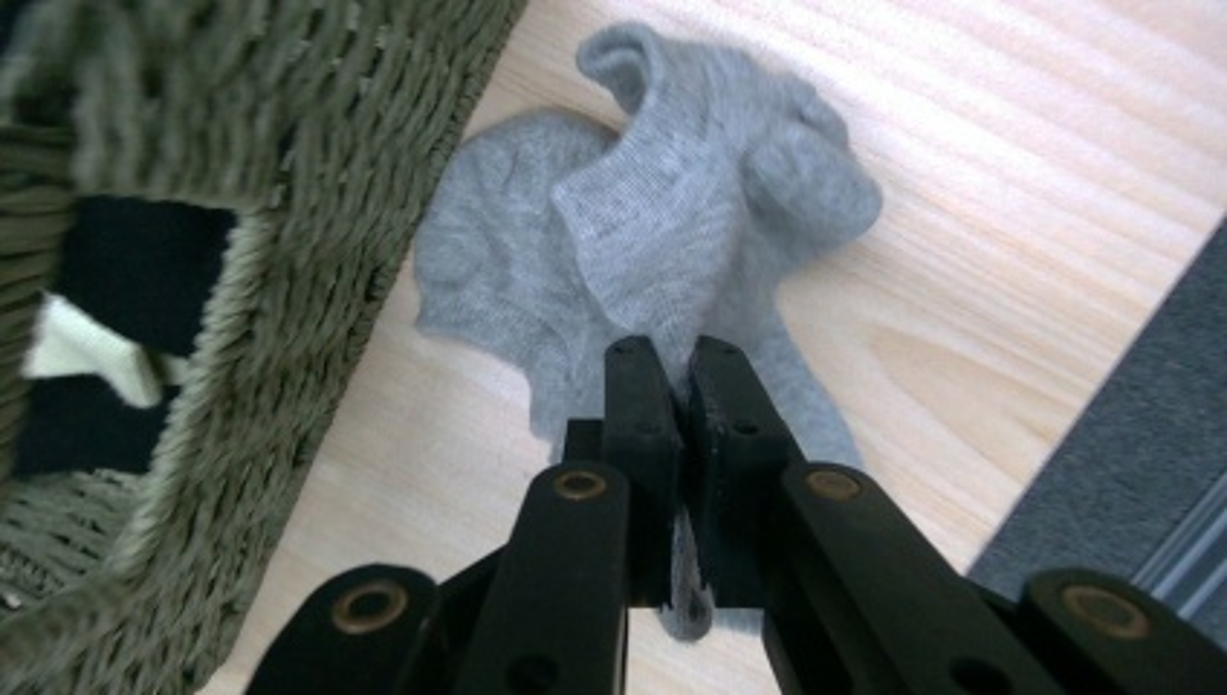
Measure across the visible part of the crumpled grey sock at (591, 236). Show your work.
Real size ~ 10.8 cm
Edge pixels: (421, 229), (831, 247)
Apparent size = sqrt((831 - 421)**2 + (247 - 229)**2) = 410 px
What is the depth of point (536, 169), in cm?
16.2
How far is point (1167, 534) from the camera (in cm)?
81.1
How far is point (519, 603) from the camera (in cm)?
5.6
